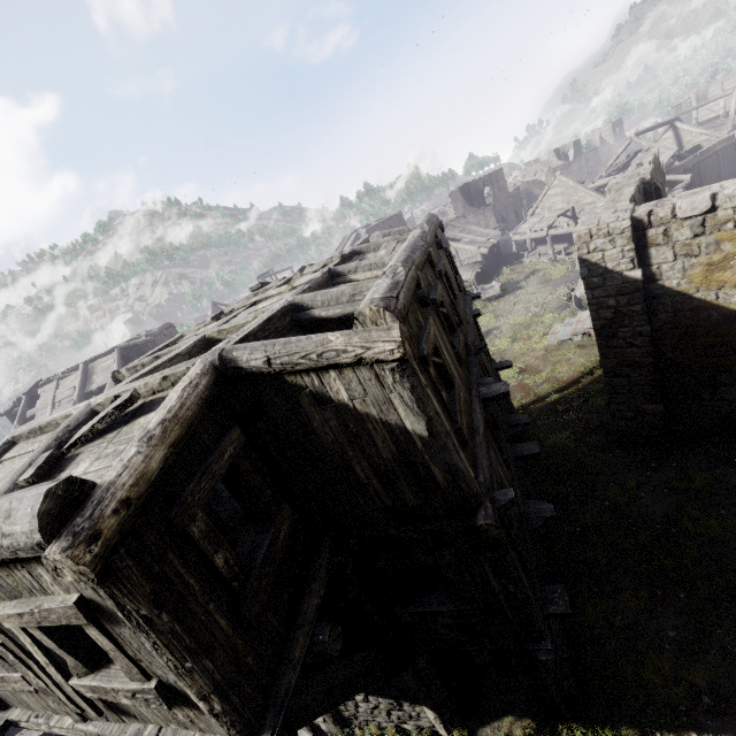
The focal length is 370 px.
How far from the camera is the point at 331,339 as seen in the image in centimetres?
417

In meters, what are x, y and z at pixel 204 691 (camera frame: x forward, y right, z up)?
(3.30, -1.47, -2.90)

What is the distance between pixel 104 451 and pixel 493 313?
27.9 meters

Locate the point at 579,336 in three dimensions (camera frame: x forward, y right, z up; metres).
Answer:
(20.05, 11.50, 1.72)

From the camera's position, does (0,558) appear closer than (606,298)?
Yes

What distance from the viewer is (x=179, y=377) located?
183 inches

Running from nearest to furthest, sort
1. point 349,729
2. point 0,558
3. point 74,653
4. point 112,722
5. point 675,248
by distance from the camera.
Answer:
point 0,558 → point 74,653 → point 112,722 → point 349,729 → point 675,248

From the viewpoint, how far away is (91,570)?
273 cm

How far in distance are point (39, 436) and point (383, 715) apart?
26.7 feet

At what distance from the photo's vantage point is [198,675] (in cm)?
326

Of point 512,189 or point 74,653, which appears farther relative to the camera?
point 512,189

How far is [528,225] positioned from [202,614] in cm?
3969

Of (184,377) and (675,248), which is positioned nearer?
(184,377)

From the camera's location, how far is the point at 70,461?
4.44 m

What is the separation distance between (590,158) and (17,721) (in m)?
96.8

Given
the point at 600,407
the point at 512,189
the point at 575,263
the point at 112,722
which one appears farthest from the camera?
the point at 512,189

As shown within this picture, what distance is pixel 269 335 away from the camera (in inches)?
220

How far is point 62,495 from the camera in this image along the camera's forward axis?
2916 millimetres

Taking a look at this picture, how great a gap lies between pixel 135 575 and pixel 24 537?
0.84 metres

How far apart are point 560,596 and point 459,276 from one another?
8495mm

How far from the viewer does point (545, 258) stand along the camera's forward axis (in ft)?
111

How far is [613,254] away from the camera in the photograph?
9.62 meters

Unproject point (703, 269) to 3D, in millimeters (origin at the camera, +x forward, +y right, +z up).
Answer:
(8922, 8127, 2384)
